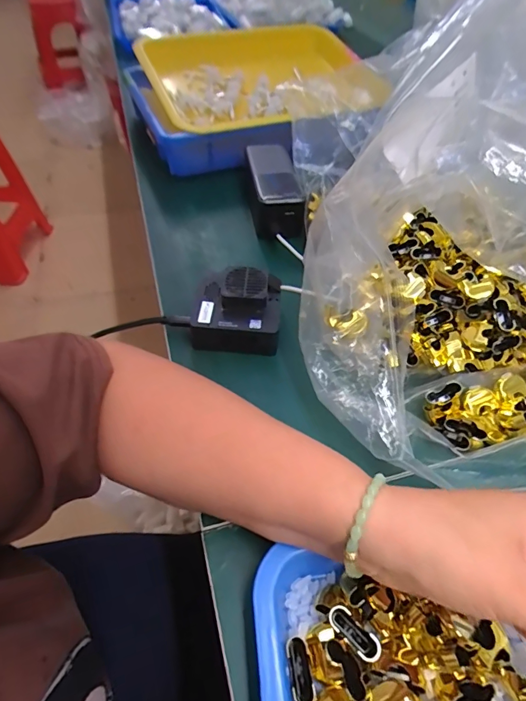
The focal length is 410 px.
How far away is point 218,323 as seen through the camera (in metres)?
0.36

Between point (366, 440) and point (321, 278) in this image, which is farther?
point (321, 278)

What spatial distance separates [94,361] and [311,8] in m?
0.98

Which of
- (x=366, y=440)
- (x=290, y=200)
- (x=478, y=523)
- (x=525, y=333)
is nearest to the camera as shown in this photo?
(x=478, y=523)

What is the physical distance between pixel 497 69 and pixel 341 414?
42.5 cm

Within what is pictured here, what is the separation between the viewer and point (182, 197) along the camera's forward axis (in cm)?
52.2

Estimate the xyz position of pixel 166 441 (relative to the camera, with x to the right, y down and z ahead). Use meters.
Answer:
(-0.058, 0.054, 0.248)

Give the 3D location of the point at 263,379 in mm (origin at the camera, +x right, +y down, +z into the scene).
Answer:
(0, 28, 389)

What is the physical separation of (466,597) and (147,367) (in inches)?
8.61

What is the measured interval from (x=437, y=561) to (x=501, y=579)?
0.03m

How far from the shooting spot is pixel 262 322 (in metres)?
0.36

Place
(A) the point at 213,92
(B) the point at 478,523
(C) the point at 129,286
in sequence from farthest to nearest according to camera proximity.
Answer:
(C) the point at 129,286 > (A) the point at 213,92 > (B) the point at 478,523

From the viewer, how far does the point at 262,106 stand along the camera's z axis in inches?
22.47

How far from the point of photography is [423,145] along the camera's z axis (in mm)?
353

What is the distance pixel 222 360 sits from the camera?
386mm

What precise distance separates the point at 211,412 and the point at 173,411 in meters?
0.02

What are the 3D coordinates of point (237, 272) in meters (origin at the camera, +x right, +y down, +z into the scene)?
(-0.023, -0.071, 0.378)

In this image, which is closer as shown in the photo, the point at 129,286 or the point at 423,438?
the point at 423,438

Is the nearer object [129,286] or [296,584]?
[296,584]

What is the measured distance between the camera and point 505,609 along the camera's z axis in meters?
0.18

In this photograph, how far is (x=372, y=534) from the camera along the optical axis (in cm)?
20.4

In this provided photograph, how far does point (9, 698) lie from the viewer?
203 millimetres

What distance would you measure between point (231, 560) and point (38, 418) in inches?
5.95
